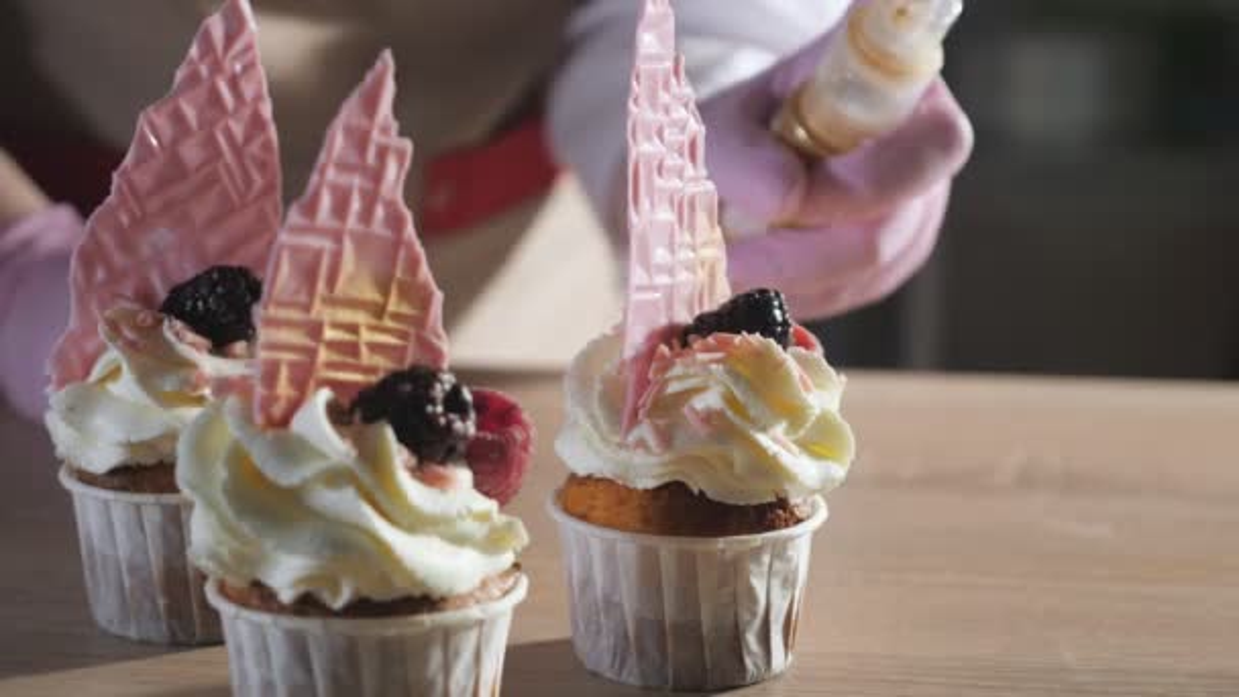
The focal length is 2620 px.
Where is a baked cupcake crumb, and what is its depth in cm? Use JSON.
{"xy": [367, 606], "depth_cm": 55.4}
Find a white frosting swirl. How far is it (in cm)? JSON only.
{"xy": [333, 512], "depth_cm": 54.8}
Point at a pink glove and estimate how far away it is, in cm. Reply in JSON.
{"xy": [830, 196], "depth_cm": 78.2}
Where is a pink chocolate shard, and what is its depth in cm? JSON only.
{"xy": [349, 267], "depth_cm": 55.5}
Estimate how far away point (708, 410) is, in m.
0.603
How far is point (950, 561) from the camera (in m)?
0.720
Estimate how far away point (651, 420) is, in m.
0.603
